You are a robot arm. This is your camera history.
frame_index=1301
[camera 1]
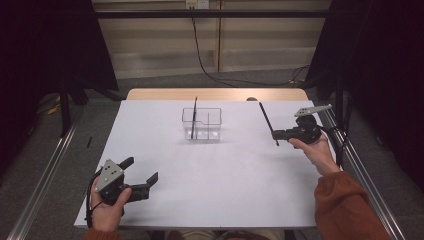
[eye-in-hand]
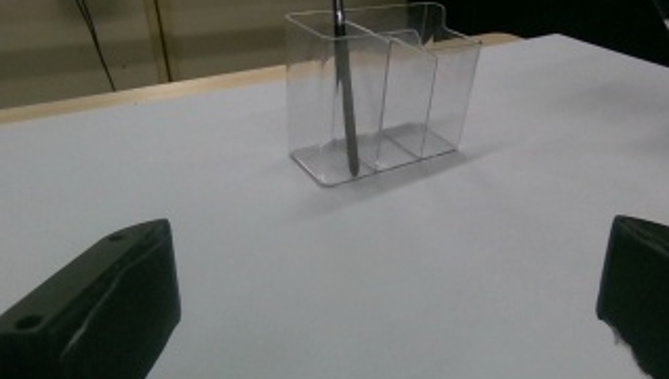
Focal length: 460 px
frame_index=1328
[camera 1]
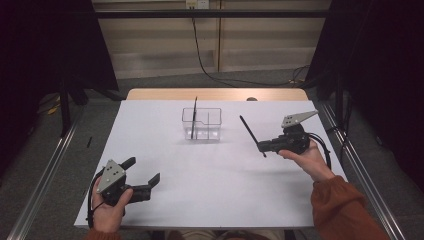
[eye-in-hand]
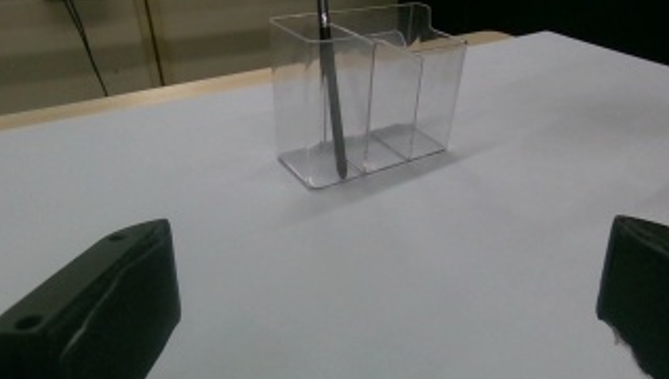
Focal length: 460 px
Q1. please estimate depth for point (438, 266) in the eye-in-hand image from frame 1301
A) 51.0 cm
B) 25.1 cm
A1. B)

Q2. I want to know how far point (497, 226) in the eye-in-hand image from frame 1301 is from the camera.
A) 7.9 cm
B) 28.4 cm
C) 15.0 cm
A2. B)

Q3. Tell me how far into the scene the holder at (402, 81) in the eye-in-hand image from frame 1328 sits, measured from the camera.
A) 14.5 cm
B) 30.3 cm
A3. B)

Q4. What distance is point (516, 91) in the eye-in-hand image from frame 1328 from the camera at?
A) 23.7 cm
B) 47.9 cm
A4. B)

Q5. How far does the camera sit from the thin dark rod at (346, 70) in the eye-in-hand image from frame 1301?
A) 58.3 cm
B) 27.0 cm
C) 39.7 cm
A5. B)

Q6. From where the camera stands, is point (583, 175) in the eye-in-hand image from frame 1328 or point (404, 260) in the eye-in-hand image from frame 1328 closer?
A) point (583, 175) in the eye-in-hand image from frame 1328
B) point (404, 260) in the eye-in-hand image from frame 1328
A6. B)

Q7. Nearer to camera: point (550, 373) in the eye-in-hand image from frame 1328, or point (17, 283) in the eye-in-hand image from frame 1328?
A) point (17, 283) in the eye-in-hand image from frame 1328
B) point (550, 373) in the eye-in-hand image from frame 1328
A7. B)

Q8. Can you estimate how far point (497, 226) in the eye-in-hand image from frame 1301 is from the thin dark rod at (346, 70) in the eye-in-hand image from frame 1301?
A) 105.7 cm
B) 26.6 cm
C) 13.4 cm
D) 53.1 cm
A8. C)

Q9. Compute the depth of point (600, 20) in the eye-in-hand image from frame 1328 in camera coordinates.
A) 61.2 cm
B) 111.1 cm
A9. B)

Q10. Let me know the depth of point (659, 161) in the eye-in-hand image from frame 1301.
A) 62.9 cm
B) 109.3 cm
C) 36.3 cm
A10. C)

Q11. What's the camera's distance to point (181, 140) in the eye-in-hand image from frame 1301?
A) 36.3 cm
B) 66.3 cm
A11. A)

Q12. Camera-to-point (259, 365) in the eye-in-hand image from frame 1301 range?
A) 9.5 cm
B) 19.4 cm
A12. B)

